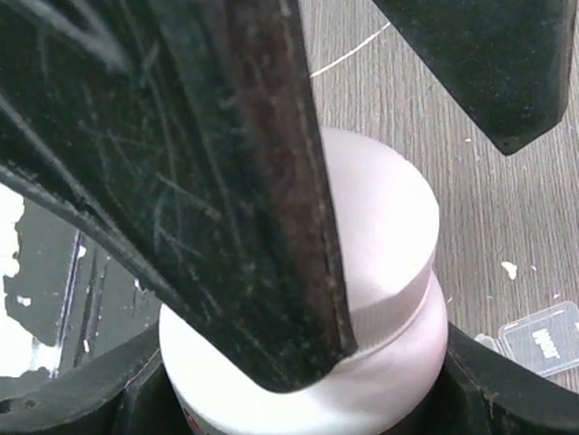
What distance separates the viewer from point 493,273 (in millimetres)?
289

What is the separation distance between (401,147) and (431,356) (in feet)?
0.826

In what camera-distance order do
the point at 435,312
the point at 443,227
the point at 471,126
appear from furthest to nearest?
the point at 471,126, the point at 443,227, the point at 435,312

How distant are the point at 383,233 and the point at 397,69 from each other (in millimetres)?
294

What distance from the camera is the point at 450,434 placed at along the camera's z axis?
0.088 meters

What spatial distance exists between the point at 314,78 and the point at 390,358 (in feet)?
0.965

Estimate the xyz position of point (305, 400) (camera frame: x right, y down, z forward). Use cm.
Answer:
(0.3, 2.9, 8.5)

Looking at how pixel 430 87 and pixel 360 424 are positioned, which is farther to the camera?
pixel 430 87

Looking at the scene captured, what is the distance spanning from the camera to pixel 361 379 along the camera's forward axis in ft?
0.275

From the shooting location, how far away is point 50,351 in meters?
0.310

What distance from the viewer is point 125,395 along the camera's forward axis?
0.083 metres

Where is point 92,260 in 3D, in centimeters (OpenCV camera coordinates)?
(-11.8, 2.6, 32.9)

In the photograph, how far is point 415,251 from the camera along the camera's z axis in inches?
2.95

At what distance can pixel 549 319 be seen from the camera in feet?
0.802

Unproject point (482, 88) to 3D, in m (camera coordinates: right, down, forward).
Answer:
(0.034, -0.023, 0.094)

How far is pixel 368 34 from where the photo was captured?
1.187 feet

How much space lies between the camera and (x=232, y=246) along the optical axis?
4.8 cm

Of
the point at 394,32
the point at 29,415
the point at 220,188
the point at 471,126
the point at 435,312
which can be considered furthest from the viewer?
the point at 394,32

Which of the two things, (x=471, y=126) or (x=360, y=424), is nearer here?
(x=360, y=424)

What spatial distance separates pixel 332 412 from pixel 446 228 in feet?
0.773

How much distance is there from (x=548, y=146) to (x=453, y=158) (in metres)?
0.056

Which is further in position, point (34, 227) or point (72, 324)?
point (34, 227)

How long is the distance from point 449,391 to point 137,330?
0.251 meters
